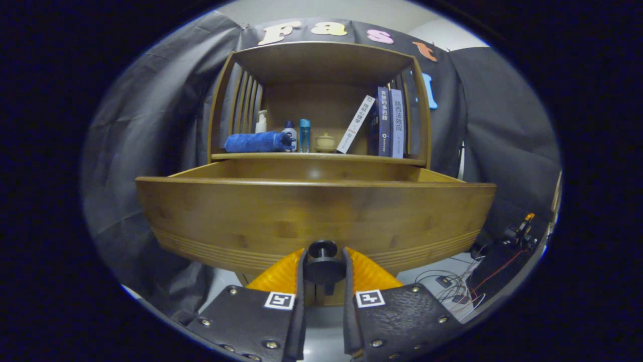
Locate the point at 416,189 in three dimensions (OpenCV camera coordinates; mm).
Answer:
(94, 2, 152)

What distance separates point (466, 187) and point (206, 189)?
0.307 m

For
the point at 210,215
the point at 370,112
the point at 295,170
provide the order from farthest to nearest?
1. the point at 370,112
2. the point at 295,170
3. the point at 210,215

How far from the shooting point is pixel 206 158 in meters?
0.702

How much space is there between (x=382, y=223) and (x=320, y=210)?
0.224ft

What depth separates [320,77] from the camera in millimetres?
531

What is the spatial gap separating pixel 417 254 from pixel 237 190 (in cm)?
23.6

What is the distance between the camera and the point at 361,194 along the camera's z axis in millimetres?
152

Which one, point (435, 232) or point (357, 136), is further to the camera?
point (357, 136)

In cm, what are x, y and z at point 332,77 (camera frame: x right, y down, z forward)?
(3.2, -51.8, 53.1)

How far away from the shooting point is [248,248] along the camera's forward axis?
16.8 cm

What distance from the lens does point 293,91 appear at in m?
0.620

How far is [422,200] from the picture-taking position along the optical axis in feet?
0.513

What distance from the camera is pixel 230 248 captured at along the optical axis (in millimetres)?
167

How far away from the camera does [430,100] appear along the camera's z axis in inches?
27.35

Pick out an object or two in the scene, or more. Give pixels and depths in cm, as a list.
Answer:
- small round jar (325, 143): 58.7 cm
- wooden drawer (316, 216): 15.8 cm
- white pump bottle (260, 122): 56.9 cm
- rolled blue towel (257, 142): 39.0 cm

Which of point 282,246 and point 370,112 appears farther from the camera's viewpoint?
point 370,112

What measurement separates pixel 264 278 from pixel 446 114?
118.1 centimetres
